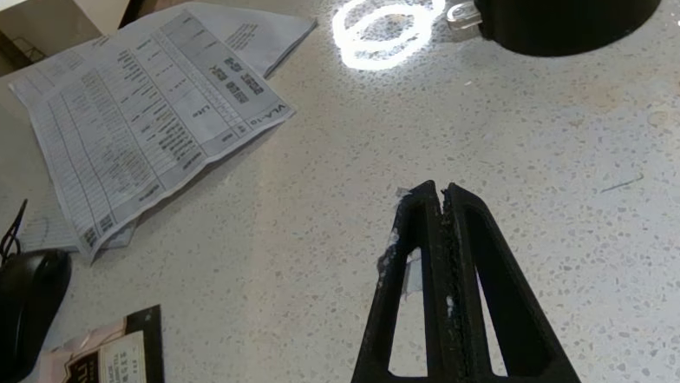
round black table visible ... 0
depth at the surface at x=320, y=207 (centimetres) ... 39.4
